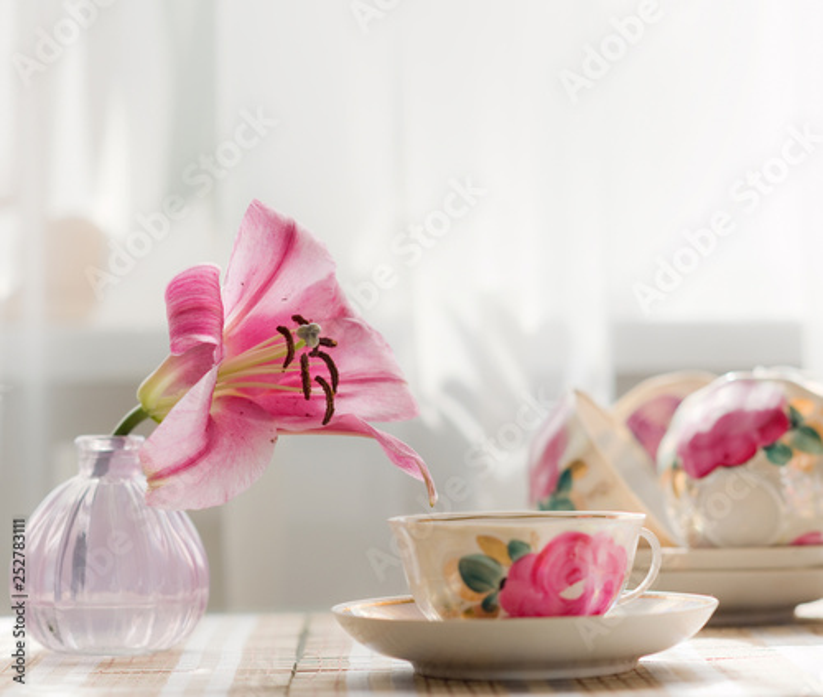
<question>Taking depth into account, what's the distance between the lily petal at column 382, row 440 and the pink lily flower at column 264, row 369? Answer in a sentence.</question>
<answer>The distance separating the lily petal at column 382, row 440 and the pink lily flower at column 264, row 369 is roughly 5.4 cm.</answer>
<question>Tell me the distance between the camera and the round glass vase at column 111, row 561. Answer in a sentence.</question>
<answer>In this image, the depth of the round glass vase at column 111, row 561 is roughly 72.9 cm.</answer>
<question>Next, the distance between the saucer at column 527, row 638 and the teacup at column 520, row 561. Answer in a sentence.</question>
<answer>The saucer at column 527, row 638 and the teacup at column 520, row 561 sit about 3.2 cm from each other.</answer>
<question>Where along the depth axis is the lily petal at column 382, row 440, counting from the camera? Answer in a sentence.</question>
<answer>The lily petal at column 382, row 440 sits 69.8 cm from the camera.</answer>
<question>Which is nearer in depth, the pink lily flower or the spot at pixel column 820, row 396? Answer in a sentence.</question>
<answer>In the comparison between the pink lily flower and the spot at pixel column 820, row 396, the closer to the camera is the pink lily flower.</answer>
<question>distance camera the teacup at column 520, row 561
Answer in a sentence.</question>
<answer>The teacup at column 520, row 561 sits 65.4 cm from the camera.</answer>
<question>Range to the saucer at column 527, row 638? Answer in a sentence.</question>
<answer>Seen from the camera, the saucer at column 527, row 638 lies at a depth of 63.5 cm.</answer>
